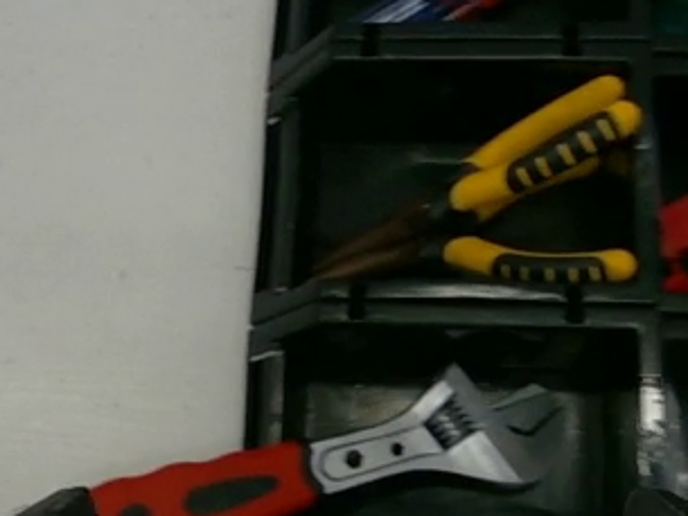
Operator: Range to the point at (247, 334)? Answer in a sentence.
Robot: I'd say 44.5 centimetres.
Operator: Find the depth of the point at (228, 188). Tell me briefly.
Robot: 47.3 centimetres.
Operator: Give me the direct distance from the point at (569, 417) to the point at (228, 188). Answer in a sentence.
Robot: I'd say 20.9 centimetres.
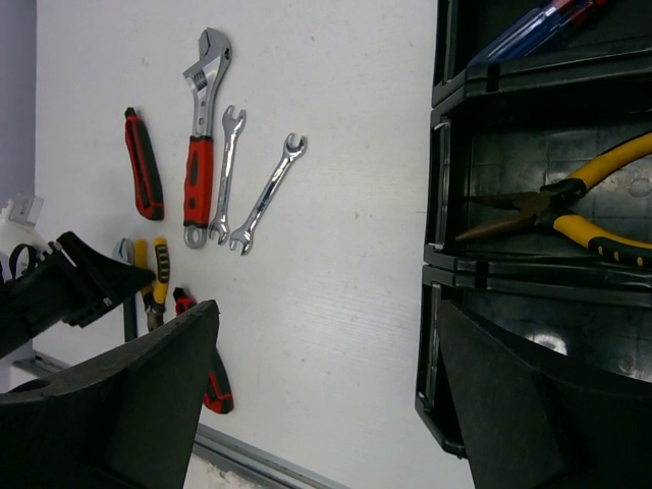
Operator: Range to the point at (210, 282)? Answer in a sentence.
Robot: I'd say 47.6 centimetres.
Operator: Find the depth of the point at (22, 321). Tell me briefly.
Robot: 37.8 centimetres.
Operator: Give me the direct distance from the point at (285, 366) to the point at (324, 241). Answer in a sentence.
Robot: I'd say 14.0 centimetres.
